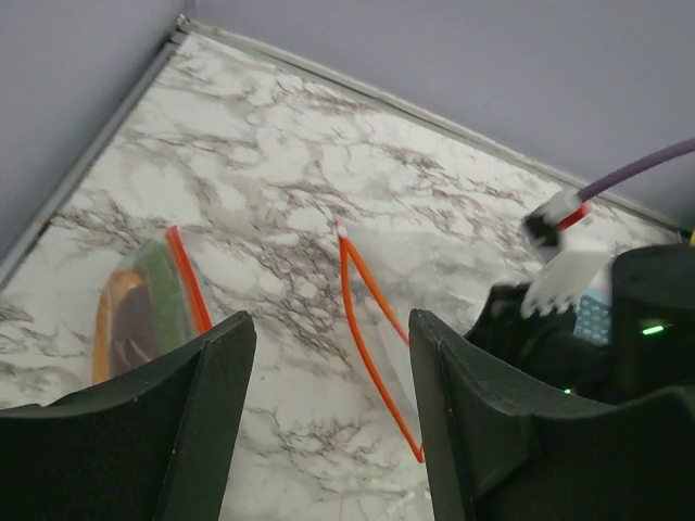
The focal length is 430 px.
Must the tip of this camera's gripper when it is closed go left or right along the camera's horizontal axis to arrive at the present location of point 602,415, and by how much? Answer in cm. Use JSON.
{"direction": "right", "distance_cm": 3.1}

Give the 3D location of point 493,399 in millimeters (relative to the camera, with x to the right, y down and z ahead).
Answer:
(24, 23, 72)

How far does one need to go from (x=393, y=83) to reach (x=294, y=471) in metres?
0.585

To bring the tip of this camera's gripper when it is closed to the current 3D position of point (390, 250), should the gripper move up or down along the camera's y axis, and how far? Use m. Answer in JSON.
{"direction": "up", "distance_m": 0.040}

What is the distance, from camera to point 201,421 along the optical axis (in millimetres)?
94

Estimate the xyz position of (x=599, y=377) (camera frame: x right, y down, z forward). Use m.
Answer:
(0.133, 0.059, 0.226)

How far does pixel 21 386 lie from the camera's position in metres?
0.393

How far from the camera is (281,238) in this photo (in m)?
0.536

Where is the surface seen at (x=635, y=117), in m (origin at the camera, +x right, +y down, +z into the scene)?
(0.433, -0.226, 0.641)

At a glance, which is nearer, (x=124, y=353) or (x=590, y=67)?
(x=124, y=353)

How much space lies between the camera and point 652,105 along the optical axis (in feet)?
2.033

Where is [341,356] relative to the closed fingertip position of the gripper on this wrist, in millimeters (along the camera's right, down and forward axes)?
(-4, 86, 342)

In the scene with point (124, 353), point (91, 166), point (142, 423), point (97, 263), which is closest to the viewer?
point (142, 423)

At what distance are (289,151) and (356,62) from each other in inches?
8.11

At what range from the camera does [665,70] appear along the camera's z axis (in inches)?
22.53

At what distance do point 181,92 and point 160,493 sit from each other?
0.620 meters

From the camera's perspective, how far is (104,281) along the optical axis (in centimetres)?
45.3

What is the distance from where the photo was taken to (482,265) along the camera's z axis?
60.5 centimetres

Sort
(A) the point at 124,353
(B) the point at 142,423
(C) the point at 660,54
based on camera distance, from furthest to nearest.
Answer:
(C) the point at 660,54
(A) the point at 124,353
(B) the point at 142,423

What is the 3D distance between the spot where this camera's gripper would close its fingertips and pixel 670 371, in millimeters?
158

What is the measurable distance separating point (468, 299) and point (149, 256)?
39.4 centimetres

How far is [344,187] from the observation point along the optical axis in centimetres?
59.7

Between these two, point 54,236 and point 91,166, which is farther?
point 91,166

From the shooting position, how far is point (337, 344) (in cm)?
49.6

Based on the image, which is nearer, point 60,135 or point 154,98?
point 60,135

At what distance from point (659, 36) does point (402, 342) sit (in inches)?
20.08

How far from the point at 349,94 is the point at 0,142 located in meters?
0.460
